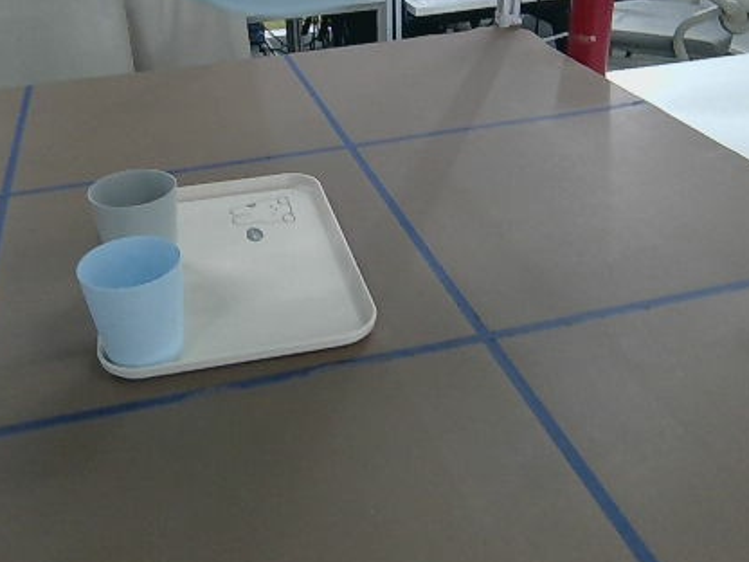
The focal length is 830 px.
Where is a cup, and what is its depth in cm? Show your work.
Pixel: (117, 281)
Edges: (126, 236), (136, 366)
Size in pixels = √((136 - 126)² + (366 - 236)²) = 130 px
True size ≈ 10.0 cm
Depth = focal length × true size / size in pixels = 830 × 10.0 / 130 = 63.8 cm
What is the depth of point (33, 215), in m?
0.884
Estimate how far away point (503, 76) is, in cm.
120.1
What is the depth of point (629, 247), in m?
0.761
